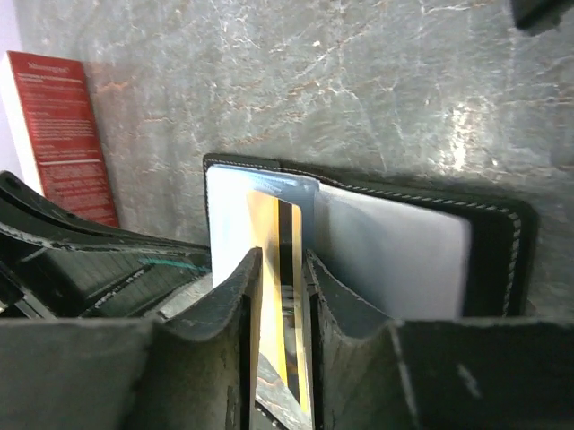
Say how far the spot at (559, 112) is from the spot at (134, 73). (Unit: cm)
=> 25.1 centimeters
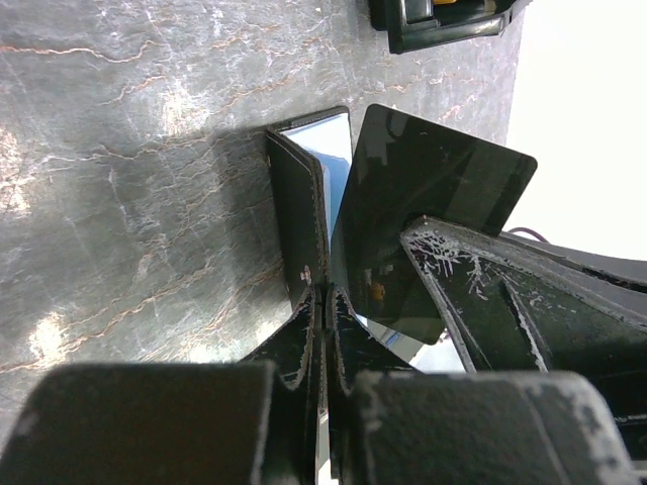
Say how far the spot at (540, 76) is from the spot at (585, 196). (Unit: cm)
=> 22.0 centimeters
